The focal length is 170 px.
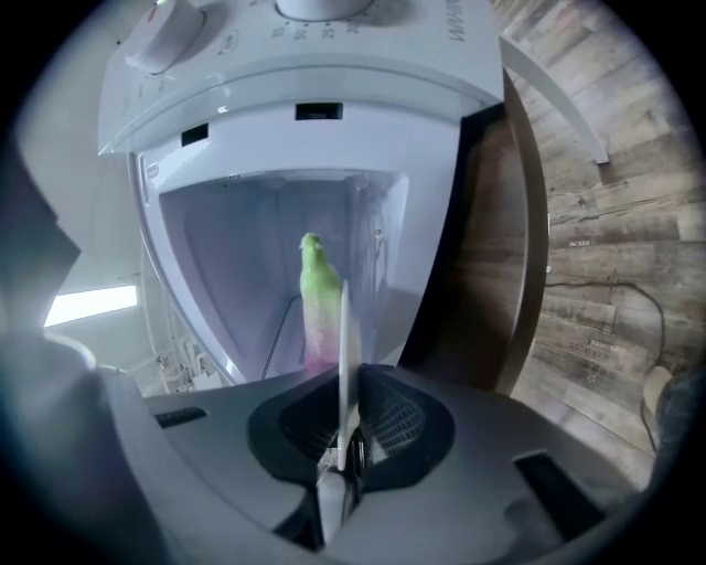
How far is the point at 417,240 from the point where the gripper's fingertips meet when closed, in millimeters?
93

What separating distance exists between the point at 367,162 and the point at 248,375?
0.288 meters

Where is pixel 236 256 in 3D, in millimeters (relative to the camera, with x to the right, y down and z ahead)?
(-157, -31, 195)

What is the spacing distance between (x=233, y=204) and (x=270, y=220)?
13.0cm

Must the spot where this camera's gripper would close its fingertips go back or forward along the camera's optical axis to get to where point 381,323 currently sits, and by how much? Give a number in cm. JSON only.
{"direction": "forward", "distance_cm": 3.8}

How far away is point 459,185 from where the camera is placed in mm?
100

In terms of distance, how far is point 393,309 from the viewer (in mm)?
136

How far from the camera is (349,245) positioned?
0.382 m

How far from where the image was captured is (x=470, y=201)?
0.304 ft

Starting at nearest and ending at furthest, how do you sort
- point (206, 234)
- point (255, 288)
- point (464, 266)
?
1. point (464, 266)
2. point (206, 234)
3. point (255, 288)

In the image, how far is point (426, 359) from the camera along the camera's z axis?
14.5cm

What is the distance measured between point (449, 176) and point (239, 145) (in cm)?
12.4

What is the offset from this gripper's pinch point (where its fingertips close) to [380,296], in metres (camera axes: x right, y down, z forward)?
(0.030, -0.038, 0.040)

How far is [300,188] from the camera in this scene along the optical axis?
0.986 ft

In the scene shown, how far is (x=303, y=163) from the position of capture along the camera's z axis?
0.257 feet

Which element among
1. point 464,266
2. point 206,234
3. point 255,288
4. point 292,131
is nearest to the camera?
point 292,131

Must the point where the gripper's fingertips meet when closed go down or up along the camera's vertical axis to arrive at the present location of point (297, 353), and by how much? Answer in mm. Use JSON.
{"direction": "down", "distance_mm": 94}

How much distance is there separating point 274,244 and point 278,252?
0.99 inches

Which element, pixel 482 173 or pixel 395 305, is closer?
pixel 482 173

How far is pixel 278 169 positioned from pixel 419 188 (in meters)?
0.082

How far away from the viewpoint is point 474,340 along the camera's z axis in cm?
9.1

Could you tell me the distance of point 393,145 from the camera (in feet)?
0.244

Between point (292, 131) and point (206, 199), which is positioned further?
point (206, 199)

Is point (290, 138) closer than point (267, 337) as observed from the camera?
Yes

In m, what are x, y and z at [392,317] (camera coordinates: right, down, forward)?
(0.033, 0.033, 0.141)

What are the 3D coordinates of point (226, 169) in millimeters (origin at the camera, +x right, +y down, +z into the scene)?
(-77, -66, 74)

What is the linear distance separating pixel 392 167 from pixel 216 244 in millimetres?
186
